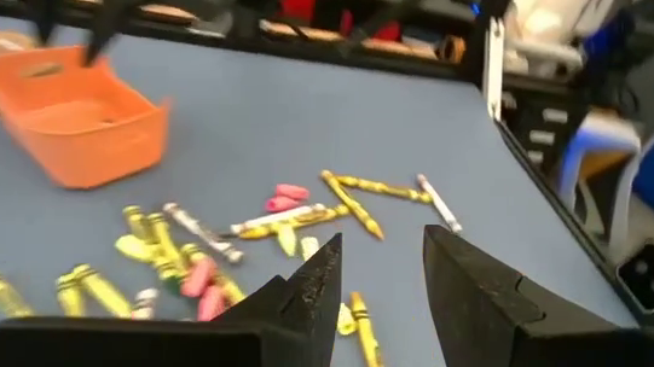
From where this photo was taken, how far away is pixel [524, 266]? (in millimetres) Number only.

324

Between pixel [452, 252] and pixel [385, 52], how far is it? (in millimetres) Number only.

618

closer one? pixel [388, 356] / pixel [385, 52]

pixel [388, 356]

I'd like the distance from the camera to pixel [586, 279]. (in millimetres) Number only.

325

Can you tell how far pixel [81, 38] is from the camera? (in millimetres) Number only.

538

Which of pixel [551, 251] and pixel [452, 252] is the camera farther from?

pixel [551, 251]

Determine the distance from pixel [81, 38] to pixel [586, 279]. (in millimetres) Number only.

660

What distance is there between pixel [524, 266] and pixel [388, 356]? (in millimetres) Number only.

156

